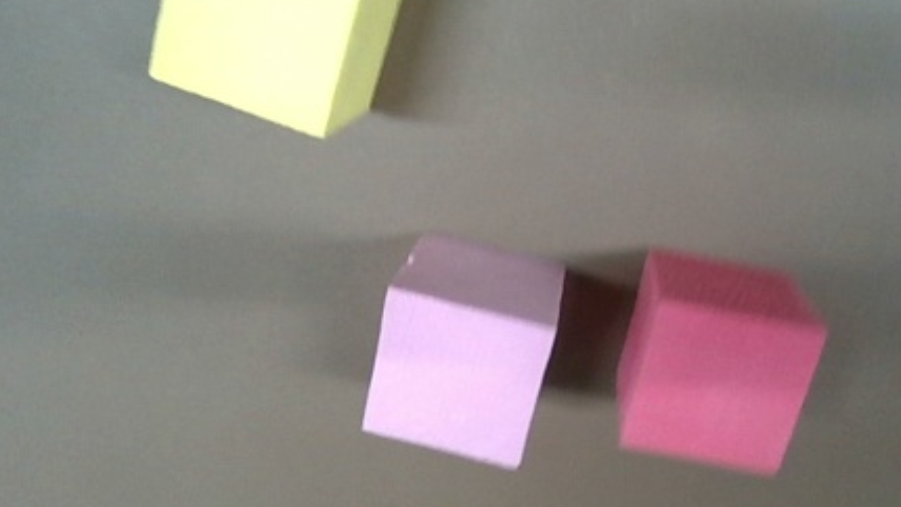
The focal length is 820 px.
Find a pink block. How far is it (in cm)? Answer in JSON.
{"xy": [726, 338], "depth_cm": 28.3}
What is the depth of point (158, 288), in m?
0.35
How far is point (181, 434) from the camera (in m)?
0.38
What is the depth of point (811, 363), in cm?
28.5
